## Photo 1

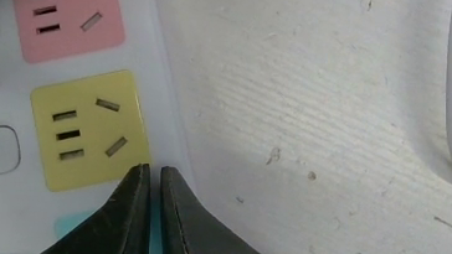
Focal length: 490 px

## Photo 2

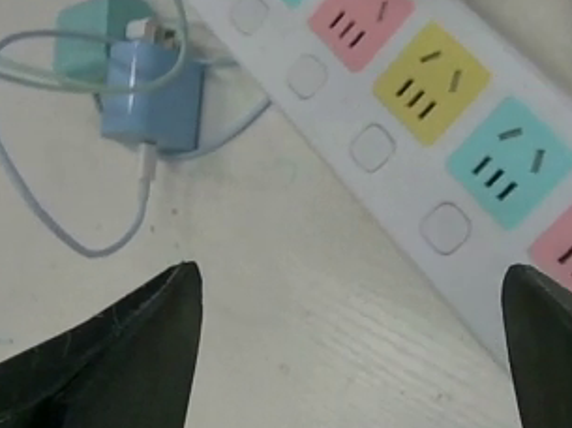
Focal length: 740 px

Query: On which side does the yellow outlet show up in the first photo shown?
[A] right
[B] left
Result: [B]
